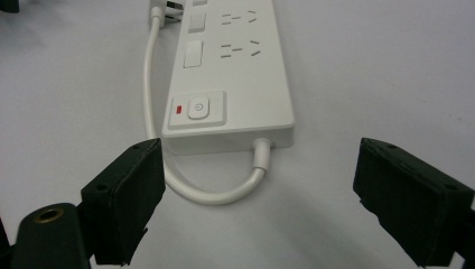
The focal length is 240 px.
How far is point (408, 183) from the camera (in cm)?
7.1
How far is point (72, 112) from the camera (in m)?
0.21
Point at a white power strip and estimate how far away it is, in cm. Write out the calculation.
Position in the image: (230, 104)
Edges: (173, 77), (285, 77)
Size in the image = 285 - 173 = 112 px
Actual size ≈ 8.3 cm
Depth = focal length · actual size / size in the image = 240 · 8.3 / 112 = 17.8 cm
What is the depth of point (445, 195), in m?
0.06
